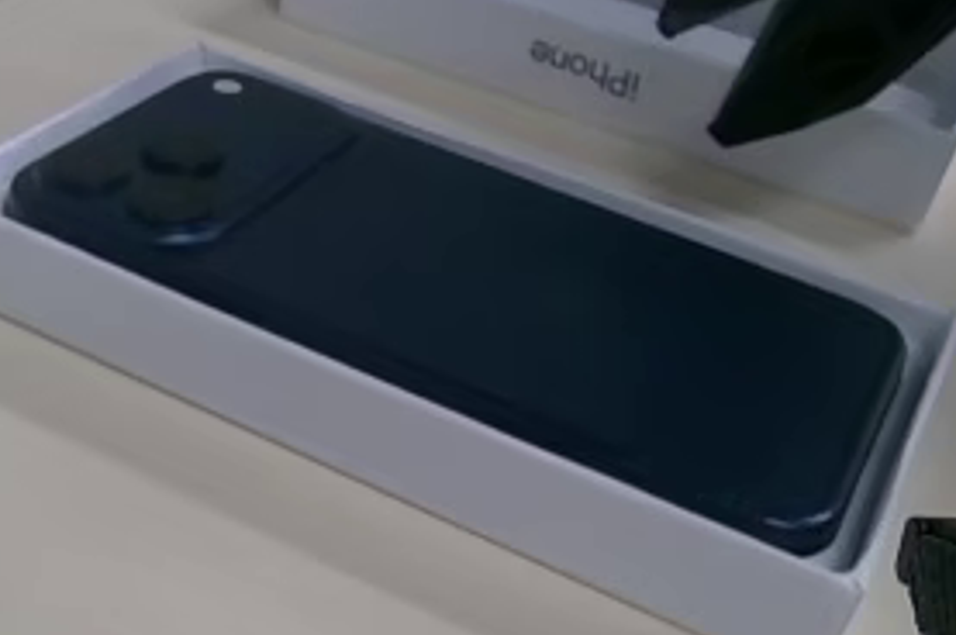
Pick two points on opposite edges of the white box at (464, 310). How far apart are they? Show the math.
Real size ≈ 17.1 cm
Edge pixels: (48, 122), (897, 507)
Size in pixels = √((897 − 48)² + (507 − 122)²) = 932 px
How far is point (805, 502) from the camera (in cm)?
20.0
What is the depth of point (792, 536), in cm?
19.7
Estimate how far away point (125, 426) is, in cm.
23.1
